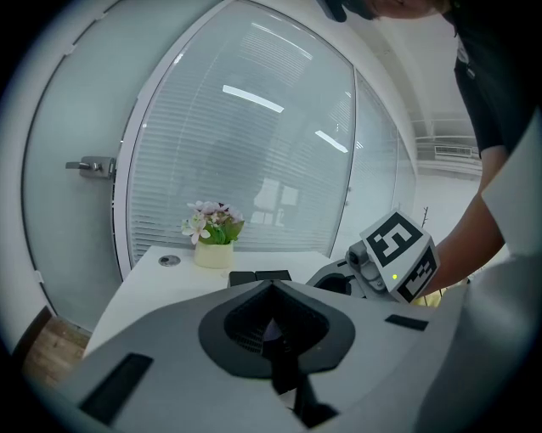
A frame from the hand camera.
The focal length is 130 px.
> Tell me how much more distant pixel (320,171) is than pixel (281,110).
15.5 cm
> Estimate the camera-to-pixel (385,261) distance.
10.2 cm
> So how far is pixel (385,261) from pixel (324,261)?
55.3 cm
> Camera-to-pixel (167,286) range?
23.2 cm
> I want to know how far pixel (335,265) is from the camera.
18.3 cm
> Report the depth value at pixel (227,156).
44.3 cm
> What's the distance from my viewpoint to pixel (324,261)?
60.1 cm
